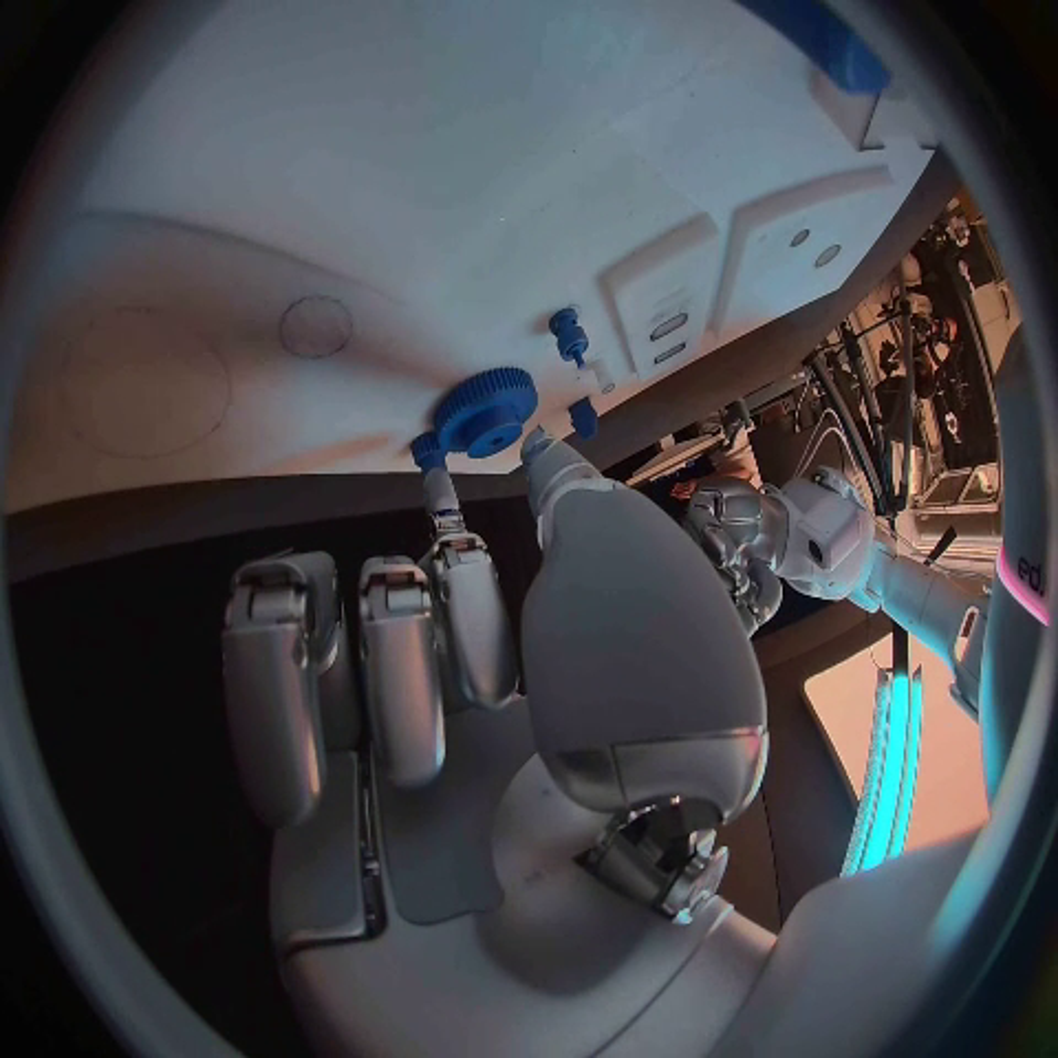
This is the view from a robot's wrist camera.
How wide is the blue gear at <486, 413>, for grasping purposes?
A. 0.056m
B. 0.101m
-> A
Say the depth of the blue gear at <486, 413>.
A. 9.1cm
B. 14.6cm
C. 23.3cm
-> B
